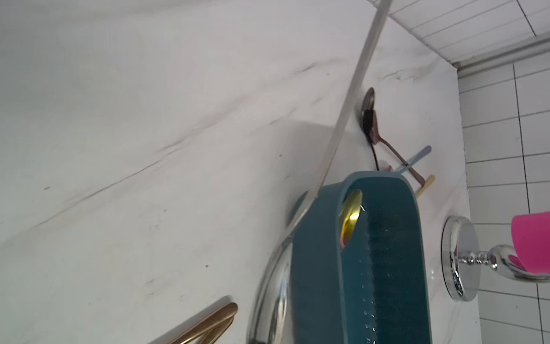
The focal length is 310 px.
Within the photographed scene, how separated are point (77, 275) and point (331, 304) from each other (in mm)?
193

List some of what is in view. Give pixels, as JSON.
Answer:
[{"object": "spoon", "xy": [341, 125]}]

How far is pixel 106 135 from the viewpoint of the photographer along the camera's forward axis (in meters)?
0.193

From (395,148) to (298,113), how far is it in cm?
23.5

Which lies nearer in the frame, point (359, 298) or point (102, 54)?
point (102, 54)

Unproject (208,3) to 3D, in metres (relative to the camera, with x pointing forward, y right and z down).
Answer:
(0.266, -0.058, -0.135)

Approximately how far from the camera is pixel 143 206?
20.6cm

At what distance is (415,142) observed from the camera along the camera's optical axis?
22.38 inches

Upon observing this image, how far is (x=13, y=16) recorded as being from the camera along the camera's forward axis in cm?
16.2

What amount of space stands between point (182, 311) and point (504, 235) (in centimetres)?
75.0

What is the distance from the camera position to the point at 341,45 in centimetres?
42.3

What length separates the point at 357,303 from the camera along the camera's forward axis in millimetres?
373

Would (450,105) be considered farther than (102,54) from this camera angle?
Yes

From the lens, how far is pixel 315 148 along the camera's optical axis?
1.171 feet

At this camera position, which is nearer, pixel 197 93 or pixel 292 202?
pixel 197 93

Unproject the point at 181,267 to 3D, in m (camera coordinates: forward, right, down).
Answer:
(0.223, -0.070, 0.067)

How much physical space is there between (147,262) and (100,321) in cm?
4.3

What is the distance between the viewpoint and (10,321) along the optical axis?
0.484 ft
